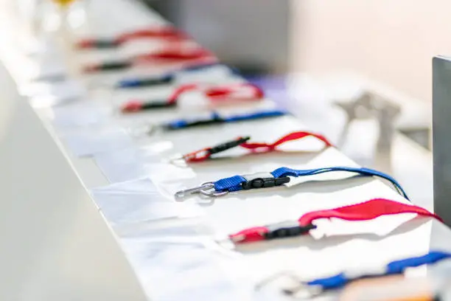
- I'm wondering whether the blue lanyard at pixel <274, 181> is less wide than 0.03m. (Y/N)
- Y.
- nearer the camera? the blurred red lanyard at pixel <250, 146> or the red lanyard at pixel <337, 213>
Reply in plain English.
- Should be the red lanyard.
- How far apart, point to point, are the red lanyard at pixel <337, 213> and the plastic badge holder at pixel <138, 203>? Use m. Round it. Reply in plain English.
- Roughly 0.2m.
